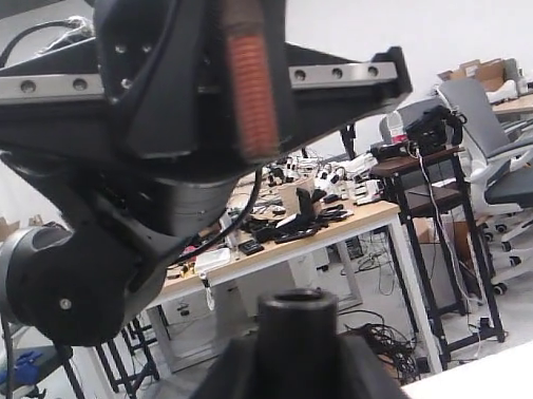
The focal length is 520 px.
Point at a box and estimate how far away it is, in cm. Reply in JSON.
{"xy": [490, 73], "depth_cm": 414.6}
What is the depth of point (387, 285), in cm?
294.9
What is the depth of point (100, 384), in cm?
171.4
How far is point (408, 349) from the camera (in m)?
1.942
